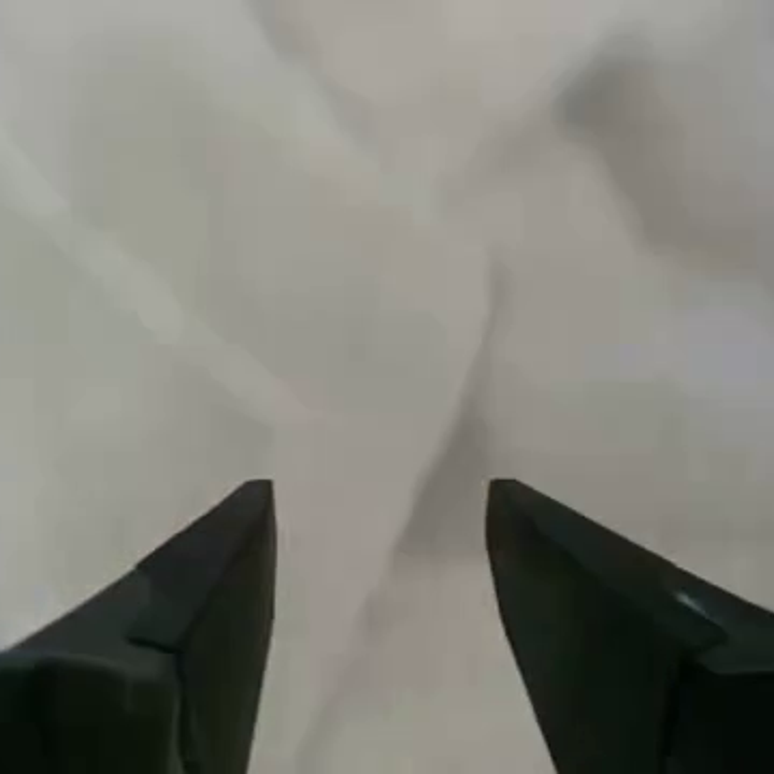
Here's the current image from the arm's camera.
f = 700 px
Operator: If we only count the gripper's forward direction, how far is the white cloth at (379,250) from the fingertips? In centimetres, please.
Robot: around 9.6 centimetres
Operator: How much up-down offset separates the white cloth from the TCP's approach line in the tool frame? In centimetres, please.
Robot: up: 2.7 centimetres
